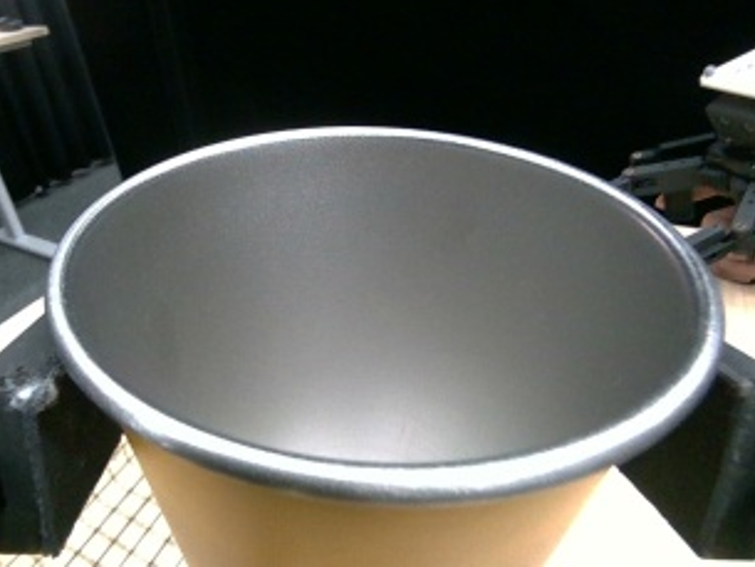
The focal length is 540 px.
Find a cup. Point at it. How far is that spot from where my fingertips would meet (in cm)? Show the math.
Where the fingertips would meet: at (347, 305), depth ≈ 11.4 cm
Cup: at (384, 333), depth ≈ 12.2 cm
Forward = object depth − fingertip depth = 12.2 − 11.4 = 0.8 cm
Right of the fingertips ≈ 0.9 cm
Down from the fingertips ≈ 0.7 cm
Distance = √(forward² + right² + down²) = √(0.8² + 0.9² + 0.7²) = 1.4 cm
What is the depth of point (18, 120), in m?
2.24
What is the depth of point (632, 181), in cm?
39.6
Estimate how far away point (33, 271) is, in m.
1.86
